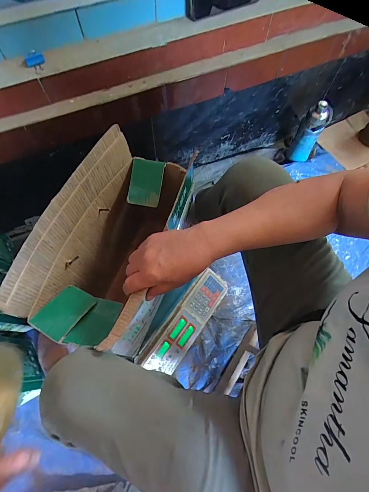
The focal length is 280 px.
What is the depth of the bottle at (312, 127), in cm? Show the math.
Opposite edges: (326, 100), (290, 161)
True span ≈ 22.7 cm
Apparent span = √((326 − 290)² + (161 − 100)²) = 71 px
Distance = focal length × true span / apparent span = 280 × 22.7 / 71 = 89.5 cm
